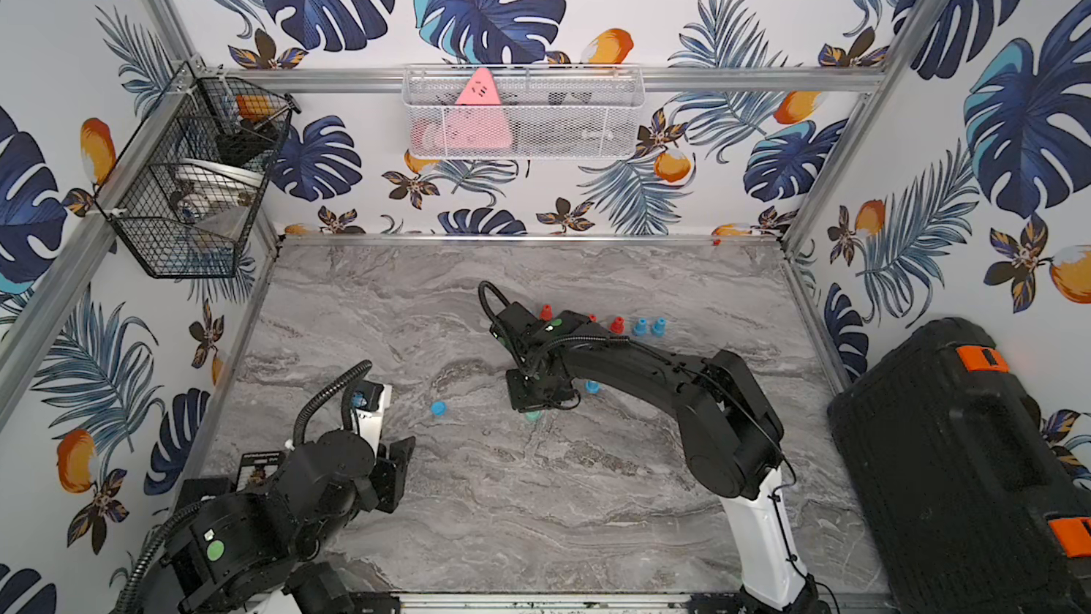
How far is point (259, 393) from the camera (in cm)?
100.1
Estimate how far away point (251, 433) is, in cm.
95.2
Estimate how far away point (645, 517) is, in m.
0.862
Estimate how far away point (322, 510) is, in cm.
49.5
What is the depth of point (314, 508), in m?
0.493
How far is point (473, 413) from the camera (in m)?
0.970
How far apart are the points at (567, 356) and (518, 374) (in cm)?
21.7
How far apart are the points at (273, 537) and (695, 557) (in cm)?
62.1
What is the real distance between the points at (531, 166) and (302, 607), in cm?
86.0
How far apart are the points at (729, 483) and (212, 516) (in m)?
0.479
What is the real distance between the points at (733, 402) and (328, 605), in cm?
53.1
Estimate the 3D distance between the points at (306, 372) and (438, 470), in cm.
32.5
